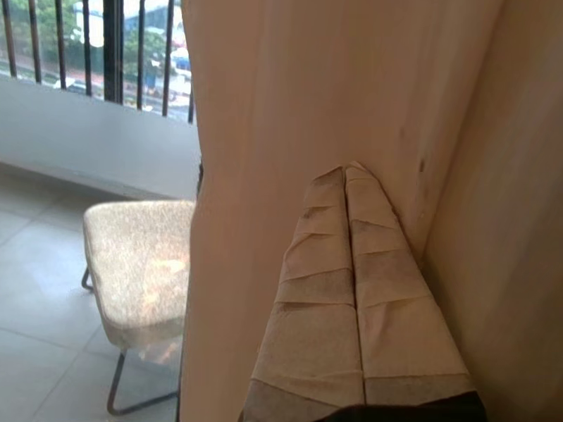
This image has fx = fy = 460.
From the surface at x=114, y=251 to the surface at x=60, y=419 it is 0.462 meters.
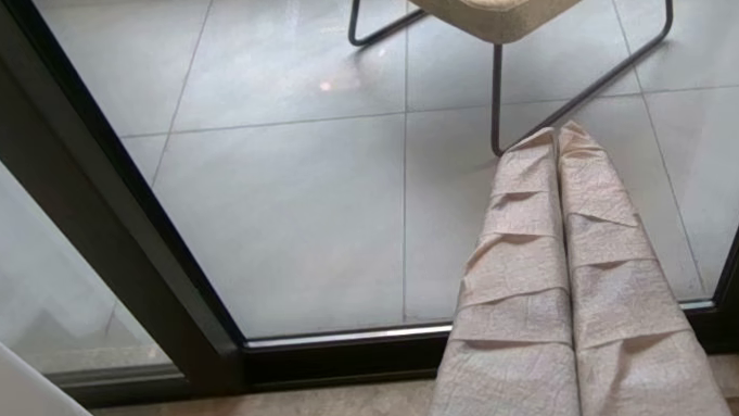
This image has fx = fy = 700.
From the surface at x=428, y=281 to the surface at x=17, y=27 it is 0.722 meters.
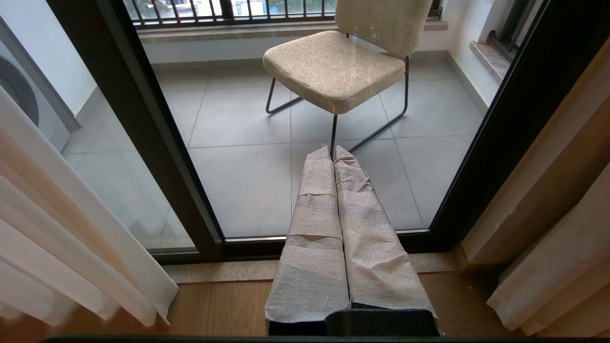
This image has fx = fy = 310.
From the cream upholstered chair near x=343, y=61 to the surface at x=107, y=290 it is 1.174 meters.
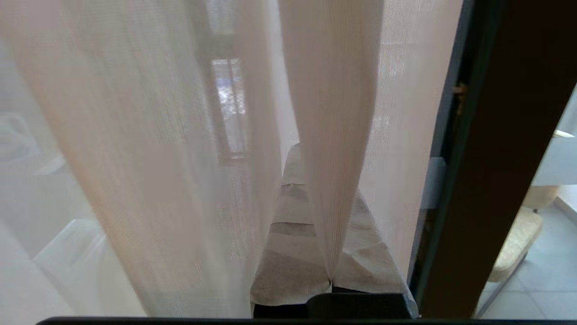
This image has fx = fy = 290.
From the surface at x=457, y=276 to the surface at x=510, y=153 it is 0.175 meters.
